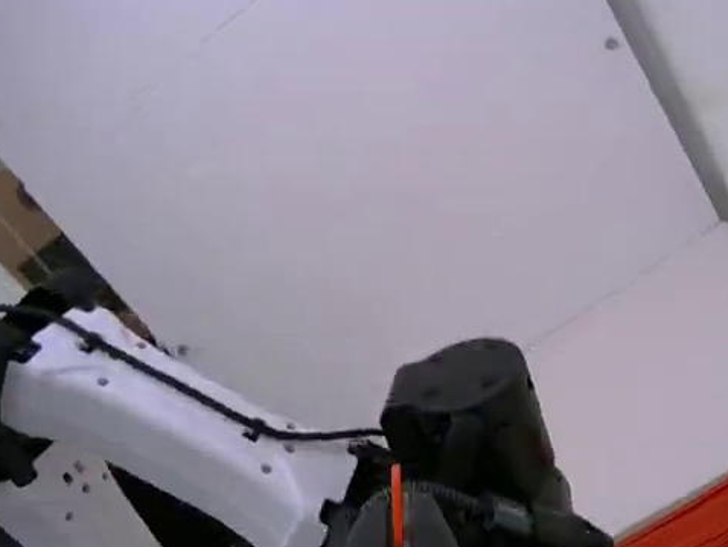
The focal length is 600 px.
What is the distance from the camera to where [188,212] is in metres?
0.836

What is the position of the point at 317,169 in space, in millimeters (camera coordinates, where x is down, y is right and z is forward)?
(-139, -62, 822)

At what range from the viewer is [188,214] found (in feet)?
2.744

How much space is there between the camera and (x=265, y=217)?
2.748 ft

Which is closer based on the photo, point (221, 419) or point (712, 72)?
point (221, 419)

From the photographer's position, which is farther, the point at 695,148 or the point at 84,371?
the point at 695,148

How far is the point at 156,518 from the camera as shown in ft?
6.919

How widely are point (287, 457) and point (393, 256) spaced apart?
561 mm

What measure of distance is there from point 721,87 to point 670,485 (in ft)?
1.584

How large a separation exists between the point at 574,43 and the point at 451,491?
70.3 centimetres

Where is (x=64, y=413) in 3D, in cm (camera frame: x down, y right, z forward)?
(7.2, -15.3, 30.9)

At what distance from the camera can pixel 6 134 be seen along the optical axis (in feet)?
2.657

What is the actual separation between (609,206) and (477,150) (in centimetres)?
20.7

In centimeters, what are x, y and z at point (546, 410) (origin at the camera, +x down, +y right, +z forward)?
(17.2, 22.8, 72.8)

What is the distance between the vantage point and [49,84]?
79.3 cm

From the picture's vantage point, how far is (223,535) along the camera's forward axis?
2.355 m

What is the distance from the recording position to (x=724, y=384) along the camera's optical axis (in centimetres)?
57.4

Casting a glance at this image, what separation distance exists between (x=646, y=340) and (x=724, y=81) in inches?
12.58

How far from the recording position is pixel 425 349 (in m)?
0.884

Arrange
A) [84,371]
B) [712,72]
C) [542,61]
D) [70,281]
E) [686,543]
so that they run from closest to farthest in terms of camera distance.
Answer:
[84,371] → [70,281] → [686,543] → [712,72] → [542,61]

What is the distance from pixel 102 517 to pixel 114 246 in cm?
53.8

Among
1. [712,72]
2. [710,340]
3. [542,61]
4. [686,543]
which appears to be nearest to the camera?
[686,543]

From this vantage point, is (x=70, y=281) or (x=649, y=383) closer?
(x=70, y=281)
